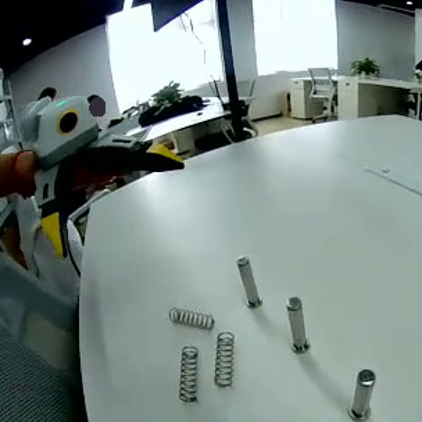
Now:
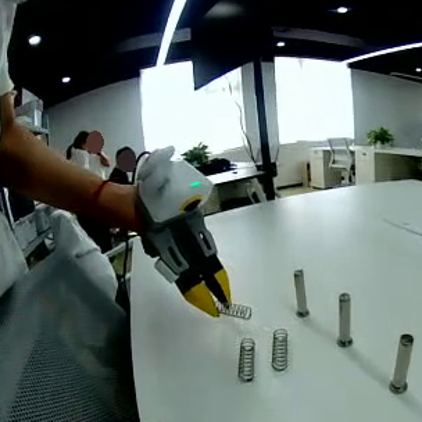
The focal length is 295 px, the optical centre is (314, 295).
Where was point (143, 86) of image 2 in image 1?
[110, 32]
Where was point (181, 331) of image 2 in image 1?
[126, 331]
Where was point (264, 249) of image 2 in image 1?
[221, 210]
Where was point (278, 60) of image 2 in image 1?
out of view
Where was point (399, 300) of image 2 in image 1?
[369, 283]
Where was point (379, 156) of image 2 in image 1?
[364, 86]
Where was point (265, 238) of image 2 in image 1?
[224, 194]
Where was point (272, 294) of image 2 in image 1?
[223, 277]
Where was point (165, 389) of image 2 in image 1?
[113, 409]
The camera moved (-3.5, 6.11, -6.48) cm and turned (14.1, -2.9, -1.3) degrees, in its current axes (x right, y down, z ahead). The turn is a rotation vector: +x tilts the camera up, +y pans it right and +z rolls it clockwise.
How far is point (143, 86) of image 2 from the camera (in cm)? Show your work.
Same point in image 1: (110, 32)
Lens distortion: too large to triangulate
Depth by eye: about 297.4 cm
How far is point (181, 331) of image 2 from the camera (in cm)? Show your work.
Same point in image 1: (126, 331)
Lens distortion: too large to triangulate
Depth by eye: about 34.6 cm
